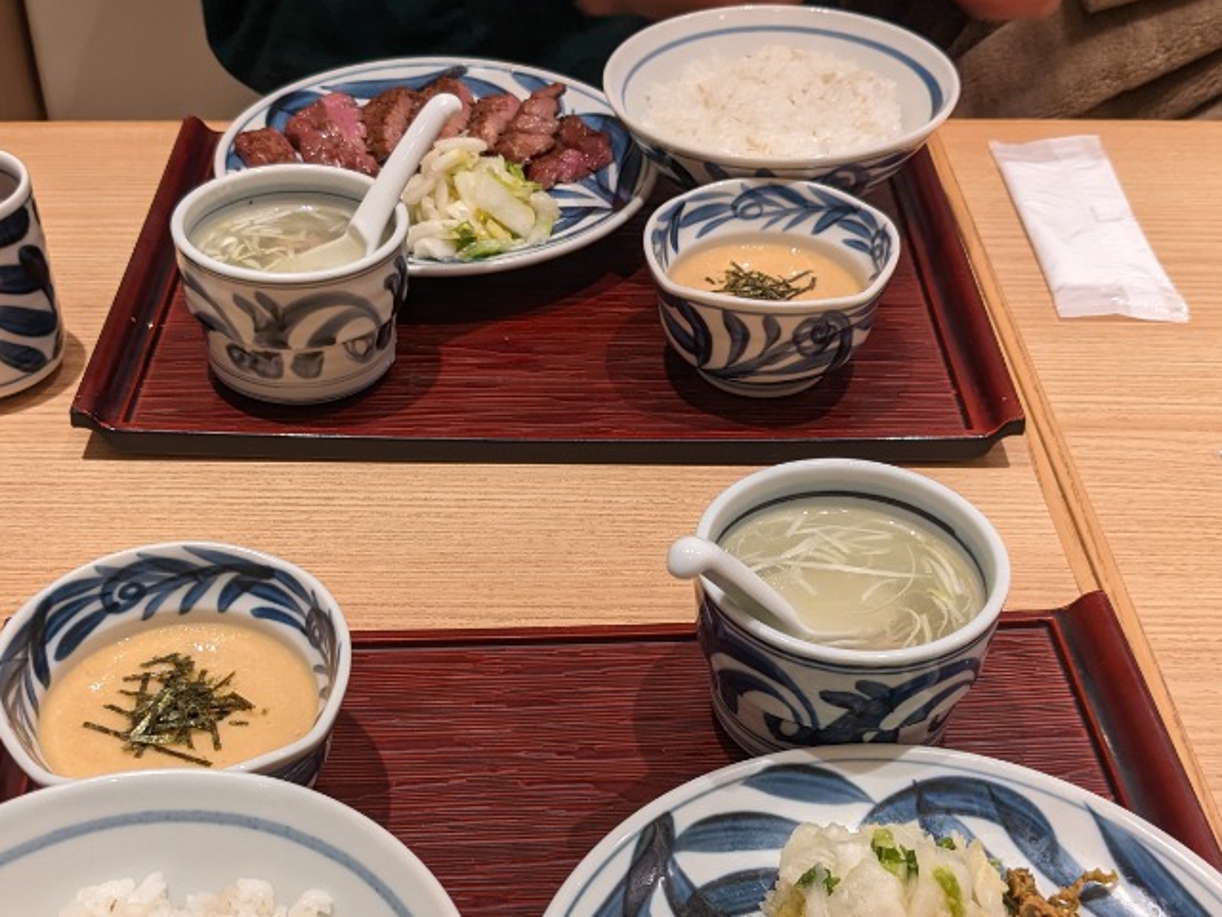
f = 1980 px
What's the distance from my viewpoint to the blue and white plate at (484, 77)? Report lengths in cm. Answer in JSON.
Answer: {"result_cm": 92.2}
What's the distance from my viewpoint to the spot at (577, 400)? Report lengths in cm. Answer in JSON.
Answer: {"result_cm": 78.1}
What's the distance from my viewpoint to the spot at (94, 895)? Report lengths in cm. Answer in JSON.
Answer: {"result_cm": 55.4}
